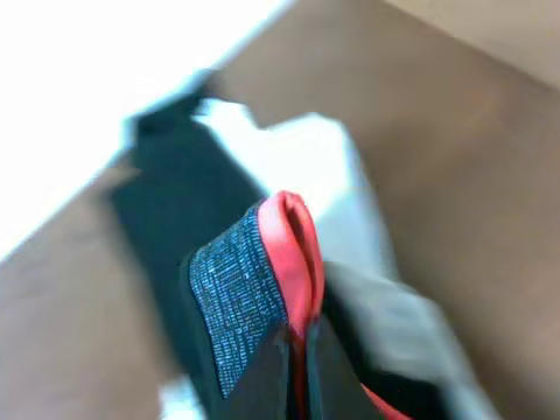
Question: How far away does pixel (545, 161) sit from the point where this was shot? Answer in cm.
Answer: 28.8

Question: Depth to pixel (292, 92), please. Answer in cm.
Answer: 43.3

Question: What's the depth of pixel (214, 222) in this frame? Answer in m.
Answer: 0.394

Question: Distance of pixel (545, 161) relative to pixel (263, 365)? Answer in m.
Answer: 0.314

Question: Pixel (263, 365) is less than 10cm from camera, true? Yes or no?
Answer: yes

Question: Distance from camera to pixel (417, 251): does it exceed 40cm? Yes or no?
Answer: no

